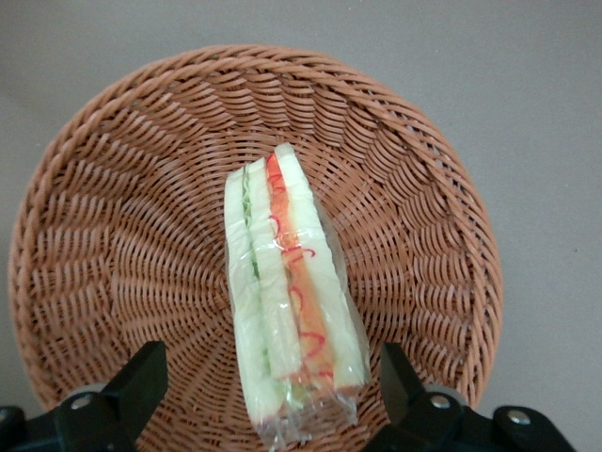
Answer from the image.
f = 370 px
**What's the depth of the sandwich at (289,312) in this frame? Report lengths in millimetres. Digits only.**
145

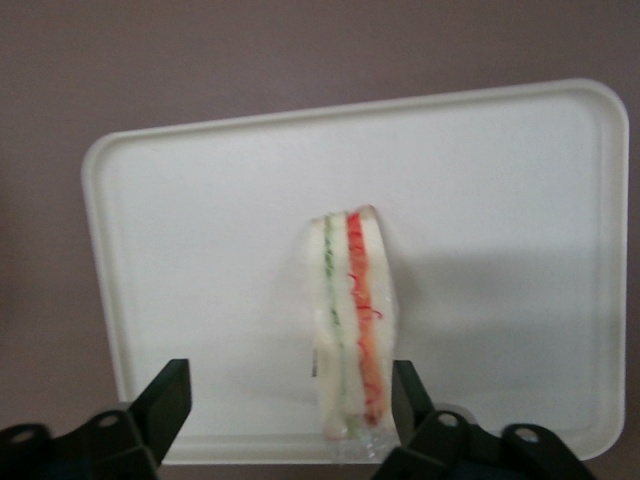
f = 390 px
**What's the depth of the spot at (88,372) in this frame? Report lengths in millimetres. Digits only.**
327

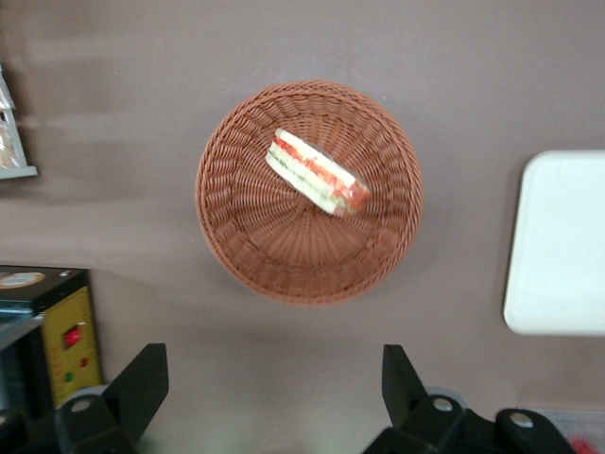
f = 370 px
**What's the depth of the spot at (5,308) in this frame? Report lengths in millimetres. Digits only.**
458

